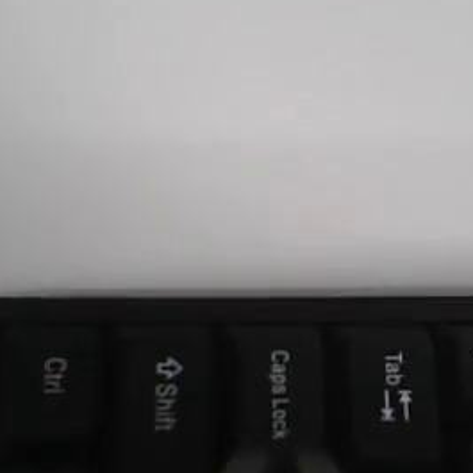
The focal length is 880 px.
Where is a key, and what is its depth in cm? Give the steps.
Position in the image: (279, 375)
Edge pixels: (232, 387), (323, 387)
Apparent size = 323 - 232 = 91 px
True size ≈ 1.5 cm
Distance = focal length · true size / apparent size = 880 · 1.5 / 91 = 14.5 cm
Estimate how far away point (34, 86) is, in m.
0.19
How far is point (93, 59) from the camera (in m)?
0.19
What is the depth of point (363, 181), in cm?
18.4
